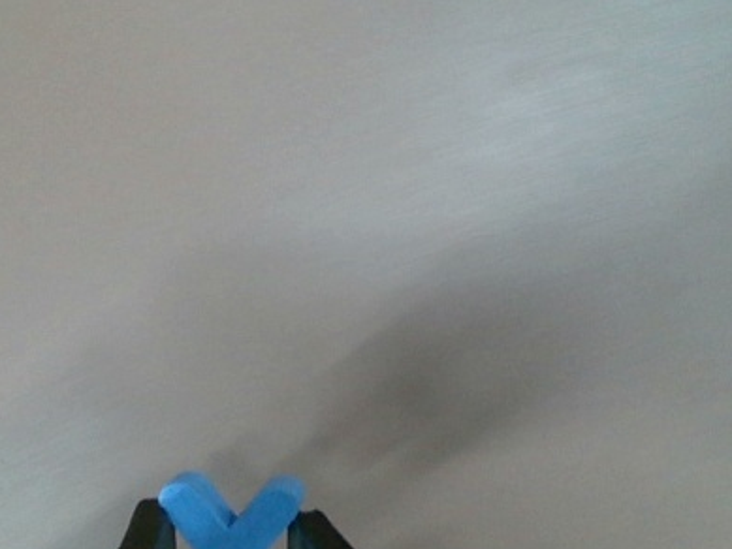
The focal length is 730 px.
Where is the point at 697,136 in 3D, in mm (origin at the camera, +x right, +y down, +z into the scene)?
(81, -34, 188)

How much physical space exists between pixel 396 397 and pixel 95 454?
8.8 cm

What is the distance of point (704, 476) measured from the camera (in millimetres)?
192

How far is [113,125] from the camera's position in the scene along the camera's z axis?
199 millimetres

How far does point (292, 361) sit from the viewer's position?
0.20 meters

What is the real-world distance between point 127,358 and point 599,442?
0.13 m

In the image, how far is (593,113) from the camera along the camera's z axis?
19.0cm

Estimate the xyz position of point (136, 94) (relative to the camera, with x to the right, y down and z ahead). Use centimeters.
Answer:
(-6.4, -5.0, 19.8)

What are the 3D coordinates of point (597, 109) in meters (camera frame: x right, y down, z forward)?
(0.058, -0.041, 0.190)

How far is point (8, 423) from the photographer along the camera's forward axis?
20.5cm

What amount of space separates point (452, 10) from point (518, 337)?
0.09 metres

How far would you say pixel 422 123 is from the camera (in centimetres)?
19.3

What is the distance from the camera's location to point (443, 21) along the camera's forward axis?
0.19 metres

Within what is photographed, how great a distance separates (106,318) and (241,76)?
0.256 feet

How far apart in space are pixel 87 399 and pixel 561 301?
0.13 meters

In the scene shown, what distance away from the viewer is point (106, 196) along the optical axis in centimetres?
20.0

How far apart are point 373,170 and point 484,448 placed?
0.259 ft

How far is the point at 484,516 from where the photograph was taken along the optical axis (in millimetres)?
196
